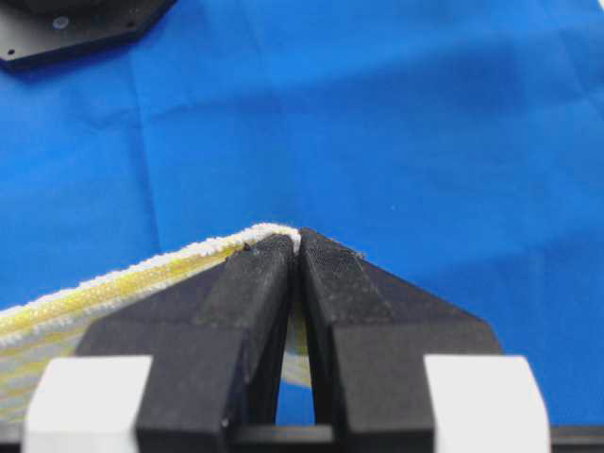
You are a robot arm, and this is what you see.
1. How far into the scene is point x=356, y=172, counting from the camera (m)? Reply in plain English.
Point x=356, y=172 sits about 0.337 m away.
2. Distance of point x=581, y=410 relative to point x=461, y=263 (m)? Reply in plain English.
Just about 0.086 m.
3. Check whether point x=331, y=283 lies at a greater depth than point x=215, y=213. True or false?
False
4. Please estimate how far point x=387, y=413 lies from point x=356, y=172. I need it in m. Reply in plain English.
My estimate is 0.269 m.
